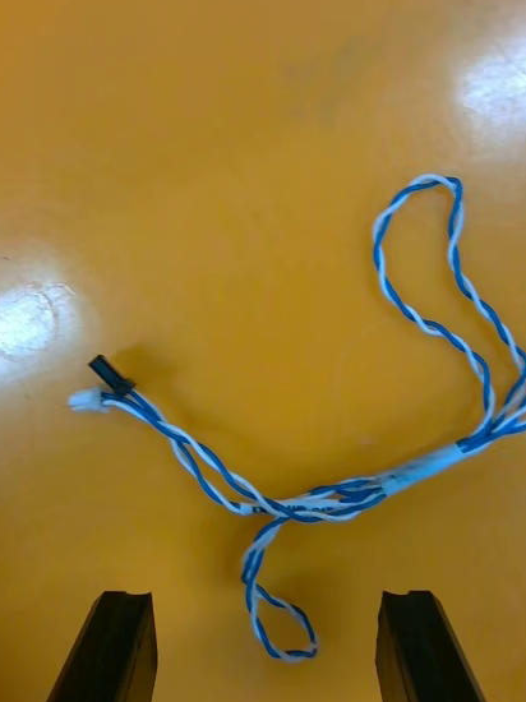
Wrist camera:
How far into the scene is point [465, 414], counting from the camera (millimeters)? Approximately 120mm.
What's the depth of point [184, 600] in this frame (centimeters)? About 12.8cm from the camera.
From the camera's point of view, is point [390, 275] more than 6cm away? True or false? True.
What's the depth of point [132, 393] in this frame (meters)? Point [132, 393] sits about 0.119m away.
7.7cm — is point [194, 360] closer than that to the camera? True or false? False.
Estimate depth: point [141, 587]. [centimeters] Somewhere near 12.8cm.
